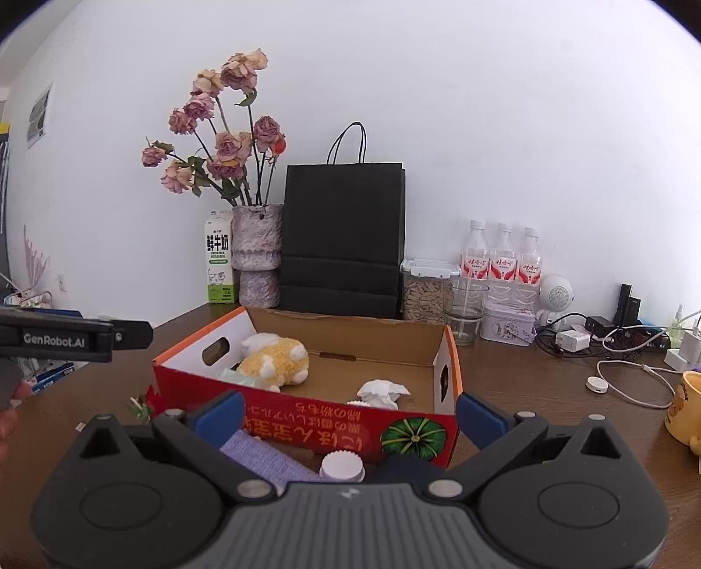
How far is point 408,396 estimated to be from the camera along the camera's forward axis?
0.413 metres

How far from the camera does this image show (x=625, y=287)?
590 mm

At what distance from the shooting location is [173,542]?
0.037m

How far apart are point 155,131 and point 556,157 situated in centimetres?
116.8

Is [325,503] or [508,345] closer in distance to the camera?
[325,503]

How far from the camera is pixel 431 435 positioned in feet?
0.881

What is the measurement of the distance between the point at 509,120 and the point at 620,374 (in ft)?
1.918

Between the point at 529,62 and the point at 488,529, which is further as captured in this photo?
the point at 529,62

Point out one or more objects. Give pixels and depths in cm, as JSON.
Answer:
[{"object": "box", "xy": [307, 420], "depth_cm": 28.9}]

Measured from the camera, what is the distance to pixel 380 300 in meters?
0.661

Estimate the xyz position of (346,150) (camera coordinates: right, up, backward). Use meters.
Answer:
(-0.011, 0.383, -0.689)

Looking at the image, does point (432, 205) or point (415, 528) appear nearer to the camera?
point (415, 528)

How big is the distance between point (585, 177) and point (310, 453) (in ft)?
2.581

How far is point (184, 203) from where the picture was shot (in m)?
0.851

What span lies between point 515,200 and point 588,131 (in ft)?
0.930

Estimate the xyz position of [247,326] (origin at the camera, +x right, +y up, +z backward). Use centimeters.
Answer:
(-17.2, -1.7, -52.0)

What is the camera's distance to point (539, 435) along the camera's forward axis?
7.4 cm

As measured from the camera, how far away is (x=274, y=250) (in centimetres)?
71.2
